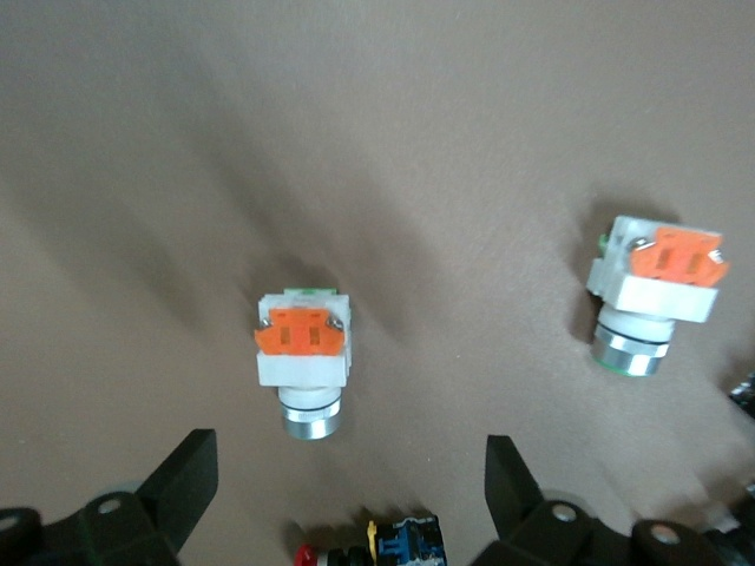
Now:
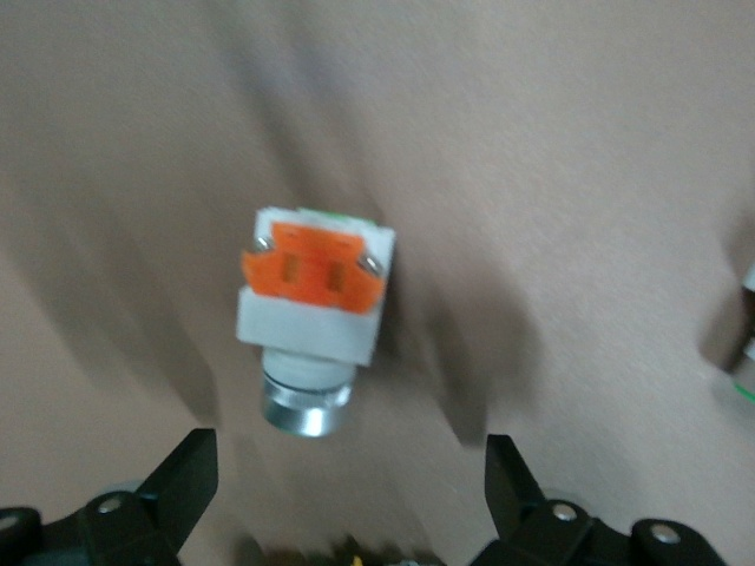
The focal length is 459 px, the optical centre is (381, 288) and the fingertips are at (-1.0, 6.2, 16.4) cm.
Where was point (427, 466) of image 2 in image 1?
[407, 445]
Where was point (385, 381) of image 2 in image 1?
[364, 390]
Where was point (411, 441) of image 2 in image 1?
[391, 429]
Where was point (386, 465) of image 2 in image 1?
[378, 449]
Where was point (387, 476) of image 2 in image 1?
[381, 459]
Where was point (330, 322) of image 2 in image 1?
[317, 364]
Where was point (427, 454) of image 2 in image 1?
[405, 436]
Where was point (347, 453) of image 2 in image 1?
[348, 446]
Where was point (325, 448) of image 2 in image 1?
[332, 444]
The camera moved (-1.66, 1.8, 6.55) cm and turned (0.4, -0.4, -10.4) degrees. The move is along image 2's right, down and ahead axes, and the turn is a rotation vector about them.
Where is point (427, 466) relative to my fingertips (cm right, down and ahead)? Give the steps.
Same point in image 1: (407, 445)
Lens distortion: small
Corrected for the turn = (407, 445) rotated by (-0.4, 0.4, 10.4) degrees = (381, 451)
Disparity in x = 381 - 427 = -46 px
Pixels from centre = 381 - 381 = 0 px
Depth = (focal length * move right - pixels from centre * move ahead) / disparity = (459 * (-1.66) - 0 * 6.55) / (-46) = (-761.94 - 0) / (-46) = -761.94 / (-46) = 16.6 cm
Right of the camera = (x - centre x) * depth / focal length = (427 - 381) * 16.6 / 459 = 1.7 cm
Down from the camera = (y - centre y) * depth / focal length = (466 - 288) * 16.6 / 459 = 6.4 cm
Offset = (right, down, depth) - fingertips = (1.7, 6.4, 16.6) - (-1.0, 6.2, 16.4) = (2.7, 0.2, 0.2) cm
Would closing now pinch that exact spot? maybe
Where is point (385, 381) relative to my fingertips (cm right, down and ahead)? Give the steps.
Same point in image 1: (364, 390)
Lens distortion: small
Corrected for the turn = (364, 390) rotated by (-0.4, 0.4, 10.4) degrees = (349, 389)
Disparity in x = 349 - 385 = -36 px
Pixels from centre = 349 - 381 = -32 px
Depth = (focal length * move right - pixels from centre * move ahead) / disparity = (459 * (-1.66) - (-32) * 6.55) / (-36) = (-761.94 - (-209.6)) / (-36) = -552.34 / (-36) = 15.3 cm
Right of the camera = (x - centre x) * depth / focal length = (385 - 381) * 15.3 / 459 = 0.1 cm
Down from the camera = (y - centre y) * depth / focal length = (381 - 288) * 15.3 / 459 = 3.1 cm
Offset = (right, down, depth) - fingertips = (0.1, 3.1, 15.3) - (-1.0, 6.2, 16.4) = (1.1, -3.1, -1.1) cm
Would closing now pinch that exact spot? no
